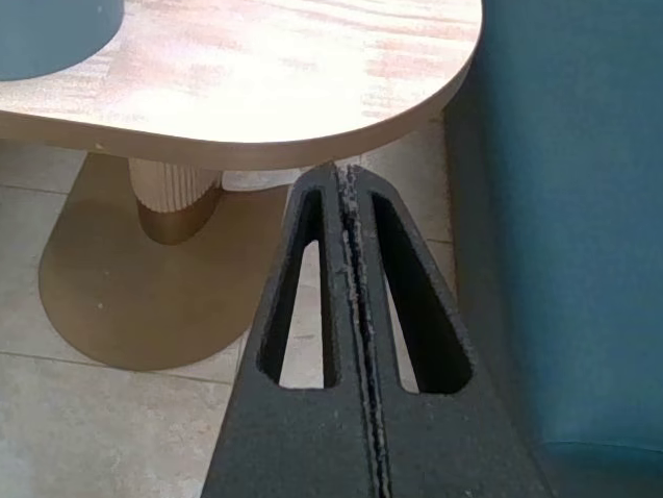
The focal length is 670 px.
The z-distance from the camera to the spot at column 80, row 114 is thirty-one centimetres.
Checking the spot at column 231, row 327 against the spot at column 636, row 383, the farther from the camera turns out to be the spot at column 231, row 327.
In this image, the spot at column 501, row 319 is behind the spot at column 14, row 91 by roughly forty centimetres.
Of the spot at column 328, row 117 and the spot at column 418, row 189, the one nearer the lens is the spot at column 328, row 117.
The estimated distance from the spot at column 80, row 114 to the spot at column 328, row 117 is twelve centimetres.
